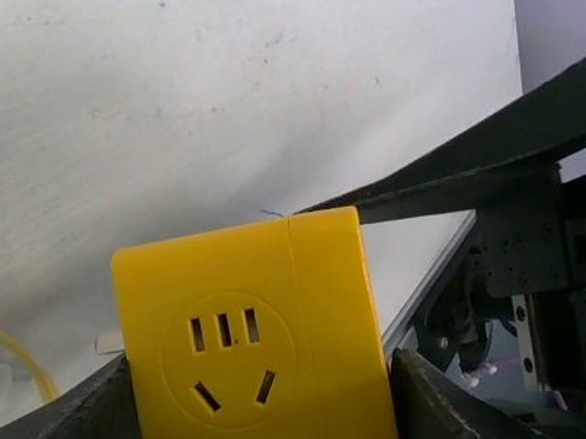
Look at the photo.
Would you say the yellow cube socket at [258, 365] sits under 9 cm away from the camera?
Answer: no
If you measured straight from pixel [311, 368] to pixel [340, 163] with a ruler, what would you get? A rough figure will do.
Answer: Estimated: 24 cm.
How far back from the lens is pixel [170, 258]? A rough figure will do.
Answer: About 13 cm from the camera.
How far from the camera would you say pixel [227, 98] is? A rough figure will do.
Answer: About 27 cm from the camera.
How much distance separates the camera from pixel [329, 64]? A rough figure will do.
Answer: Somewhere near 34 cm.
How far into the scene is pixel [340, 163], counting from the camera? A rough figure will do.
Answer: Its depth is about 35 cm.
